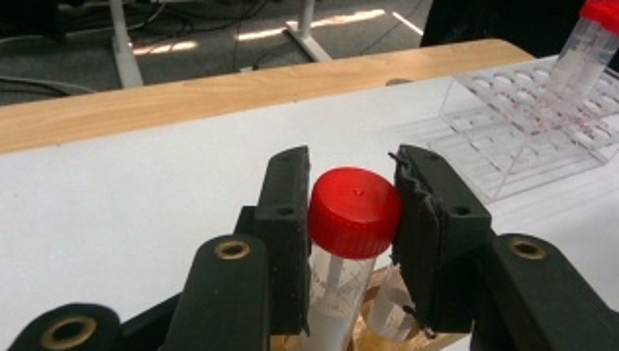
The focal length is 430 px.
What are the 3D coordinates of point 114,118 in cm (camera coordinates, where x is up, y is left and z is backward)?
(5.2, 17.6, -38.5)

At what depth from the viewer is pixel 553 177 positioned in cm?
36.2

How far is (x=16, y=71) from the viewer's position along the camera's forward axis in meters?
1.477

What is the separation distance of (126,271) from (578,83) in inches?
14.55

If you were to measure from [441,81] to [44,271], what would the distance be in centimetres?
40.7

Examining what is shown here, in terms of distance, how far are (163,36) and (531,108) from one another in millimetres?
1732

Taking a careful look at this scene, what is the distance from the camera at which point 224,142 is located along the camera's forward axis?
347 mm

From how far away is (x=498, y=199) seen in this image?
33.4cm

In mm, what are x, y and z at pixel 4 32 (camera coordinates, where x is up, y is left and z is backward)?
(557, 1185, -1645)

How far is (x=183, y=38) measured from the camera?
177.8cm

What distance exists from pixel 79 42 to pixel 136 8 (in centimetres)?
34.6

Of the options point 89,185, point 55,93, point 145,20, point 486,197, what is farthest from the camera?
point 145,20

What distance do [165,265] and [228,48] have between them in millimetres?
1632

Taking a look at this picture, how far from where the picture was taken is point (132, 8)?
74.85 inches

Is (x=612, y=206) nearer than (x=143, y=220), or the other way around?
(x=143, y=220)

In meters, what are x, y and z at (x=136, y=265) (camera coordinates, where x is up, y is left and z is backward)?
(-0.053, 0.103, -0.253)

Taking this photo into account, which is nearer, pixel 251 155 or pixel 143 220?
pixel 143 220

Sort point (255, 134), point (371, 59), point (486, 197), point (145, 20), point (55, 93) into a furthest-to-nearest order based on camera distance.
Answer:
1. point (145, 20)
2. point (55, 93)
3. point (371, 59)
4. point (255, 134)
5. point (486, 197)

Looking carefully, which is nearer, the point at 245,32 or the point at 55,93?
the point at 55,93

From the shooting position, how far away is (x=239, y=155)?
1.105 ft

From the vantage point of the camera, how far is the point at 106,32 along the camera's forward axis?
1.757 metres

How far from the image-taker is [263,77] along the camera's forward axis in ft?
1.536

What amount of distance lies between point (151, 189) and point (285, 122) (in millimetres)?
131
